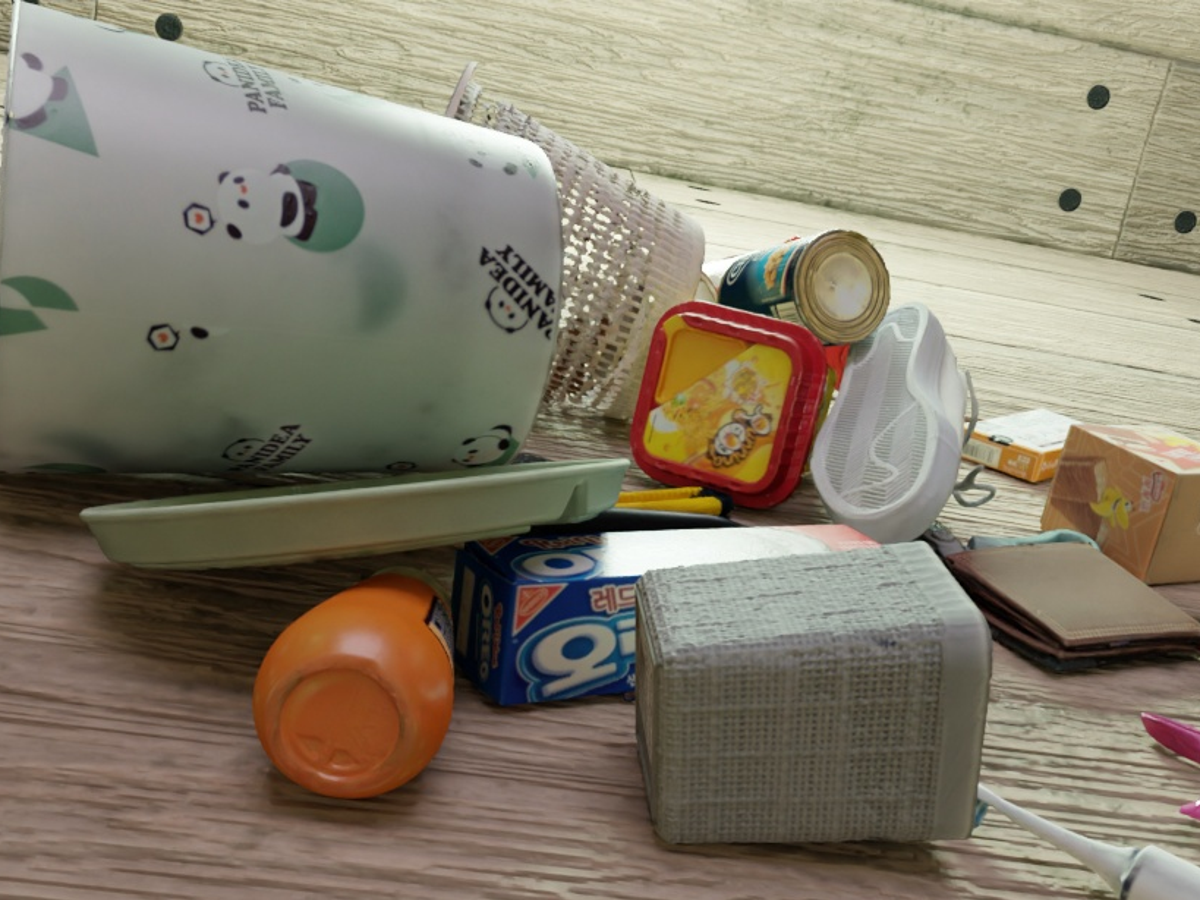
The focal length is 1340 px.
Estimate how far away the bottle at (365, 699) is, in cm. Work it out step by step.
Edge pixels: (368, 578), (368, 798)
Actual size ≈ 8.3 cm
Size in pixels = 798 − 578 = 220 px
Distance = focal length × actual size / size in pixels = 1340 × 8.3 / 220 = 50.6 cm
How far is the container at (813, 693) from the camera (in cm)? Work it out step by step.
Edge pixels: (636, 693), (989, 693)
Actual size ≈ 13.0 cm
Size in pixels = 989 − 636 = 353 px
Distance = focal length × actual size / size in pixels = 1340 × 13.0 / 353 = 49.3 cm
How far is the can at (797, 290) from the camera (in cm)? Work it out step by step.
Edge pixels: (718, 302), (885, 264)
Actual size ≈ 11.6 cm
Size in pixels = √((885 − 718)² + (302 − 264)²) = 171 px
Distance = focal length × actual size / size in pixels = 1340 × 11.6 / 171 = 90.9 cm
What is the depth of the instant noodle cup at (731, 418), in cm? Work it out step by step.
Edge pixels: (783, 321), (737, 505)
Actual size ≈ 12.3 cm
Size in pixels = √((783 − 737)² + (505 − 321)²) = 190 px
Distance = focal length × actual size / size in pixels = 1340 × 12.3 / 190 = 86.7 cm
